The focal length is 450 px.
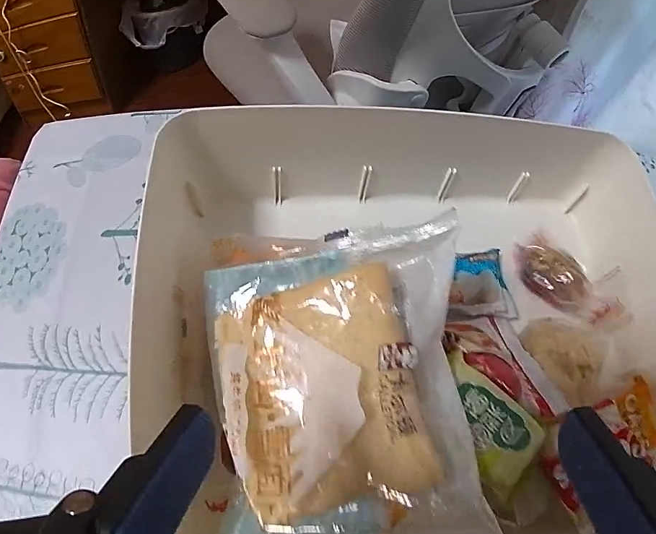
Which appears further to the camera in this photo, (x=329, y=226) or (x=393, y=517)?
(x=329, y=226)

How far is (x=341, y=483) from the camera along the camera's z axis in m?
0.173

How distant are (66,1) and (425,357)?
1.140 m

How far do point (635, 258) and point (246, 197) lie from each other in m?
0.277

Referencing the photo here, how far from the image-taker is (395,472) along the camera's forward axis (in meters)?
0.167

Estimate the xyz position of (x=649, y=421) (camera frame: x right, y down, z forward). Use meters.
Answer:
(0.192, 0.093, 0.204)

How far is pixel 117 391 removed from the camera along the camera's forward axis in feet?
0.816

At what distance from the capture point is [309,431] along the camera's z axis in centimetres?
18.1

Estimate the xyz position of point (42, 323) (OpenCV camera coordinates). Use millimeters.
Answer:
(-201, 36, 262)

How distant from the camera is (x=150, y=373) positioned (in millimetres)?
189

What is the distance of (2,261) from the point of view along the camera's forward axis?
279mm

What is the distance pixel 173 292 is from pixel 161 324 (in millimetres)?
27

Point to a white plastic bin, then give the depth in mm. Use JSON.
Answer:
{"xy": [530, 139], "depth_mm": 265}

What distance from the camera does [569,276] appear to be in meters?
0.297

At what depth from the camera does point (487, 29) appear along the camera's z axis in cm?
46.7

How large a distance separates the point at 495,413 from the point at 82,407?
0.243m

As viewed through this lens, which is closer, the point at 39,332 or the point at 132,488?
the point at 132,488

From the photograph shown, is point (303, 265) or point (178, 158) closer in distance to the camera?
point (303, 265)
